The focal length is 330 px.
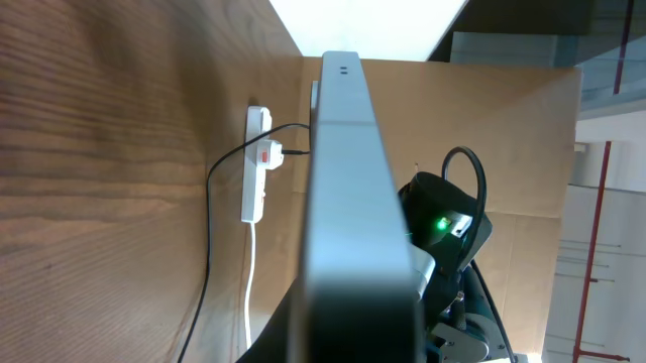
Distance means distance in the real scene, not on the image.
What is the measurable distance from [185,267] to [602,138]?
3329 millimetres

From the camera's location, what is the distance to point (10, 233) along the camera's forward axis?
0.192 metres

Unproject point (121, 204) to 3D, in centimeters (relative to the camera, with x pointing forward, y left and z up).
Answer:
(28.2, 17.7, -1.9)

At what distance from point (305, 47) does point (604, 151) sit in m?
3.110

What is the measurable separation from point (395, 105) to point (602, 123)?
2.112m

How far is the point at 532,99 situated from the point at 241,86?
80.1 cm

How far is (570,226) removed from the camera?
9.439ft

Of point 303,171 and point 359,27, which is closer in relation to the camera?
point 359,27

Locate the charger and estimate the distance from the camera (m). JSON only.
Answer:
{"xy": [270, 154], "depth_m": 0.547}

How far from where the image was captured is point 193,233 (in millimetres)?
414

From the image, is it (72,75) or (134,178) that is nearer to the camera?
(72,75)

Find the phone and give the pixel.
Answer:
[352,202]

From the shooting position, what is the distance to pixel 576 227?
9.417 ft

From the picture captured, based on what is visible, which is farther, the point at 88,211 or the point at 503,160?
the point at 503,160

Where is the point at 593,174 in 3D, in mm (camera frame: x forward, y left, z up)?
(2839, -2338, 62)

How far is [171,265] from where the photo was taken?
370mm

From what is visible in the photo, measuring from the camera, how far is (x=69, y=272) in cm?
23.5

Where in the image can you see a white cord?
[246, 301]

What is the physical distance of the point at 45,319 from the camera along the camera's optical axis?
0.221m

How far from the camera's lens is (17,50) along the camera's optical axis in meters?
0.188
